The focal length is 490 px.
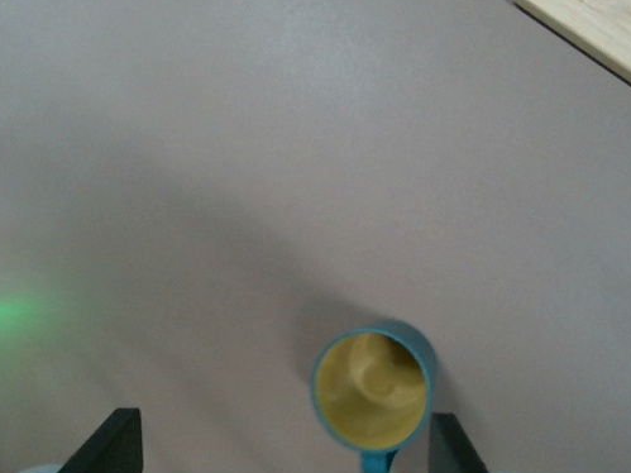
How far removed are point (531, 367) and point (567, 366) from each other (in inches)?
1.01

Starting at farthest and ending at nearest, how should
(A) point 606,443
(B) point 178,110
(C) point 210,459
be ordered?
(B) point 178,110, (C) point 210,459, (A) point 606,443

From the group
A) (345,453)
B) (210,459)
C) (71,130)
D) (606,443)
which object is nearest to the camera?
(606,443)

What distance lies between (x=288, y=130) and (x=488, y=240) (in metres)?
0.203

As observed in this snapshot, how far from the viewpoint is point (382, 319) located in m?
0.420

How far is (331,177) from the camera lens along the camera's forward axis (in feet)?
1.452

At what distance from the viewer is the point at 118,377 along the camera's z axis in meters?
0.499

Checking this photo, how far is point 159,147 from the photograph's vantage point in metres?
0.501

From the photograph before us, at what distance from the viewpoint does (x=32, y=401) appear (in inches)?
20.90

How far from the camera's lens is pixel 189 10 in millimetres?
501

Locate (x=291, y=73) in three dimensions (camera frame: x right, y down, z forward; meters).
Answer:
(-0.022, -0.151, 0.461)

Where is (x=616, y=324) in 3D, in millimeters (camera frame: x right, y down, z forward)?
(228, 67, 366)

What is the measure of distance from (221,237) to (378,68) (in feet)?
0.692

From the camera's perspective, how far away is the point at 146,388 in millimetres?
488

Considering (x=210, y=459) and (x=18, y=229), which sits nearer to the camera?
(x=210, y=459)

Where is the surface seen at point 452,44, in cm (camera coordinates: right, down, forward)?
(11.6, -16.2, 41.8)

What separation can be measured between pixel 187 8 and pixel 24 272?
1.108ft

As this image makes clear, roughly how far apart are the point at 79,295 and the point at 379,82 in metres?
0.377

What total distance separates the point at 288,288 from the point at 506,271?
18.7 centimetres

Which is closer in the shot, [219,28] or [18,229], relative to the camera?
[219,28]

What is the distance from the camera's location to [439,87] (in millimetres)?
418

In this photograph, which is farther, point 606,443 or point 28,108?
point 28,108

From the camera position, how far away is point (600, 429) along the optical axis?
0.364 metres
